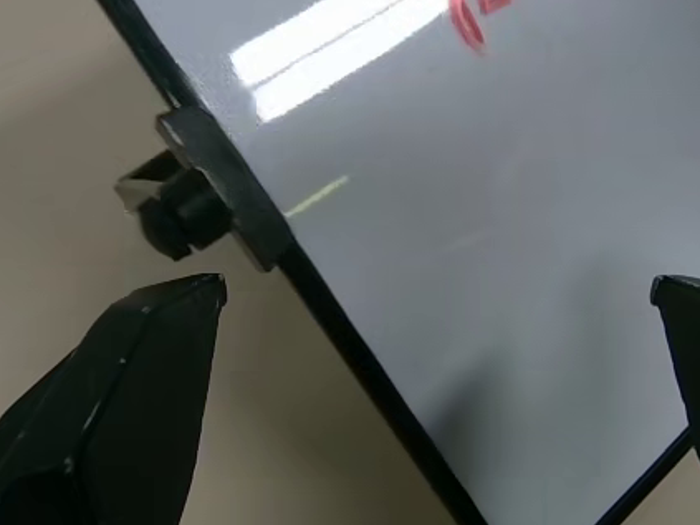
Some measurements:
far object the small black knob at (181, 216) vs the surface at (624, 128) - The surface at (624, 128).
depth to the surface at (589, 48) - 139 mm.
direct distance the surface at (249, 131)–the surface at (346, 42) - 26 mm.
farther of the surface at (346, 42) and the surface at (631, 67) - The surface at (631, 67).
the surface at (606, 446) depth from viewpoint - 134 mm.
the surface at (249, 131) distance from lens - 116 mm.
depth to the surface at (313, 98) - 119 mm.
